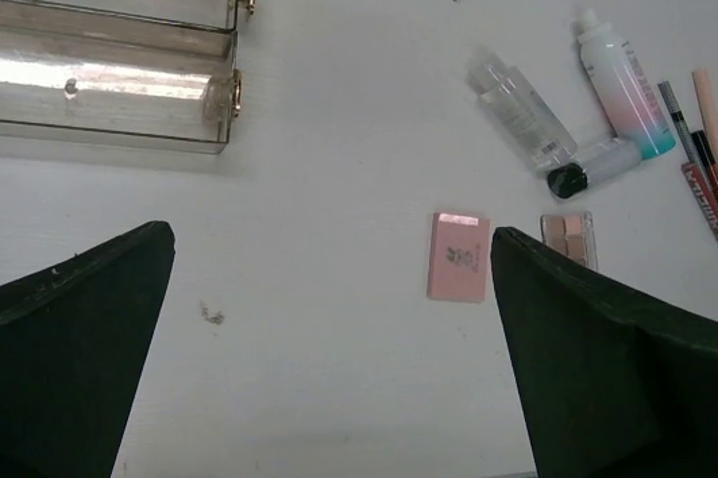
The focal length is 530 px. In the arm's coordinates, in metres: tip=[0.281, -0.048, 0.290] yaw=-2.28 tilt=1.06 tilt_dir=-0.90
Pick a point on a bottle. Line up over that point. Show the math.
Bottle: pixel (610, 61)
Going straight down, the gripper lands at: (225, 245)
Gap right in the image ≈ 0.342 m
Gap up in the image ≈ 0.176 m
Image right, in the arm's axes = (cos(yaw), sin(yaw)) = (cos(-2.28), sin(-2.28)) = (-0.651, -0.759)
Image up, in the arm's axes = (-sin(yaw), cos(yaw)) = (0.759, -0.651)
Move = gap right · image right + gap up · image up = 0.342 · (-0.651, -0.759) + 0.176 · (0.759, -0.651) = (-0.089, -0.374) m
New position = tip + move = (0.281, -0.048) + (-0.089, -0.374) = (0.192, -0.422) m
Length of the move = √((-0.089)² + (-0.374)²) = 0.384 m
Lined up before the move (within 0.02 m)? 0.384 ≥ 0.02, so no
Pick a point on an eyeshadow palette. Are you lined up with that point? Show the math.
Eyeshadow palette: pixel (567, 234)
Going straight down, the gripper lands at: (225, 245)
Gap right in the image ≈ 0.315 m
Gap up in the image ≈ 0.014 m
Image right, in the arm's axes = (cos(yaw), sin(yaw)) = (cos(-2.28), sin(-2.28)) = (-0.651, -0.759)
Image up, in the arm's axes = (-sin(yaw), cos(yaw)) = (0.759, -0.651)
Move = gap right · image right + gap up · image up = 0.315 · (-0.651, -0.759) + 0.014 · (0.759, -0.651) = (-0.194, -0.248) m
New position = tip + move = (0.281, -0.048) + (-0.194, -0.248) = (0.087, -0.296) m
Length of the move = √((-0.194)² + (-0.248)²) = 0.315 m
Lined up (within 0.02 m)? 0.315 ≥ 0.02, so no
